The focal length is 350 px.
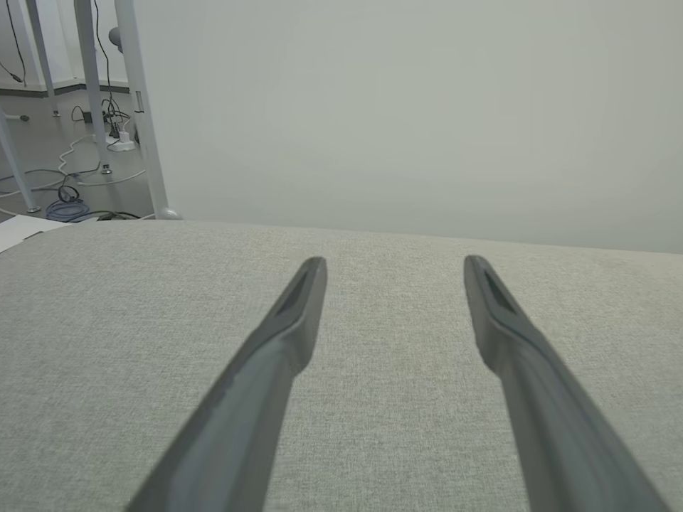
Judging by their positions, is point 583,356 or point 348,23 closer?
point 583,356

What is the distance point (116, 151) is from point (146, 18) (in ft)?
4.608

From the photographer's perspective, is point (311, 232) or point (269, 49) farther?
point (269, 49)

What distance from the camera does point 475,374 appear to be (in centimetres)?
24.4

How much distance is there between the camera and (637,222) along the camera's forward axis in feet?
2.139

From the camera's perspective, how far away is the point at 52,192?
1.275m

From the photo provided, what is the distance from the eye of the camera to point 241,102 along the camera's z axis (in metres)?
0.580

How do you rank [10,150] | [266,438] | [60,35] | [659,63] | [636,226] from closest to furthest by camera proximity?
1. [266,438]
2. [659,63]
3. [636,226]
4. [10,150]
5. [60,35]

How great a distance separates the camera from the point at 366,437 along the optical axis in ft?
0.678

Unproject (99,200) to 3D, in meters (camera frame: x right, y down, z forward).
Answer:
(-0.838, -0.194, 1.274)

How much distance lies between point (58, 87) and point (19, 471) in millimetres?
3123

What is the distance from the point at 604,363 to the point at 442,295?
0.461ft

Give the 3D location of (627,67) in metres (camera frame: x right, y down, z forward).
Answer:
(0.464, -0.307, 0.494)

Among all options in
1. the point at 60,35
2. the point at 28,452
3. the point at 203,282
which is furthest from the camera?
the point at 60,35

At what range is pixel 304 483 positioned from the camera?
0.187 metres

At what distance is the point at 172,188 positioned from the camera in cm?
68.3

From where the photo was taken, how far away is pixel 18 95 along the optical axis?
7.863 ft

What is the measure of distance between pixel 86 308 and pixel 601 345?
42.3cm

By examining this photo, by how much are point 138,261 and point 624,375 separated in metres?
0.436

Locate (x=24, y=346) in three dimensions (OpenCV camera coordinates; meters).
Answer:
(-0.222, 0.064, 0.260)

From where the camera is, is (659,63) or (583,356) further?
(659,63)

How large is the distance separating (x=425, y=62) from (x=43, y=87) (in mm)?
2866

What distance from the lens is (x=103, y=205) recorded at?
1250 millimetres
